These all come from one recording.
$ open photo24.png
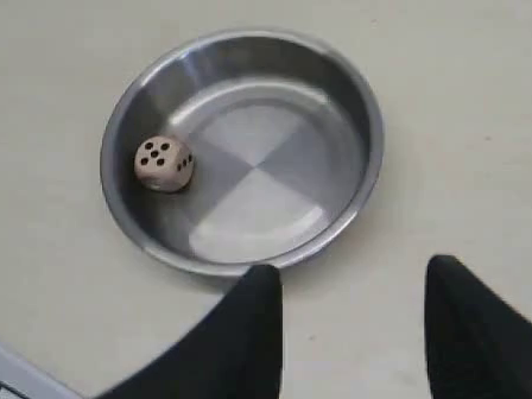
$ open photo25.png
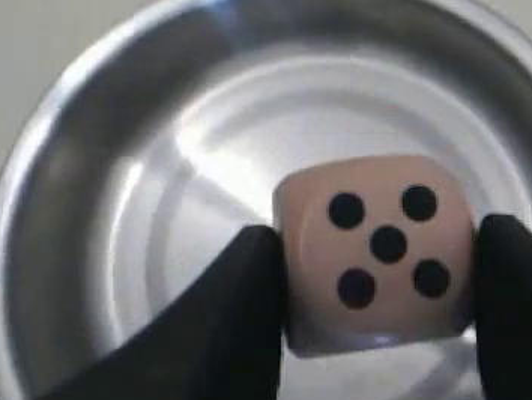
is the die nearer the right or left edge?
Right.
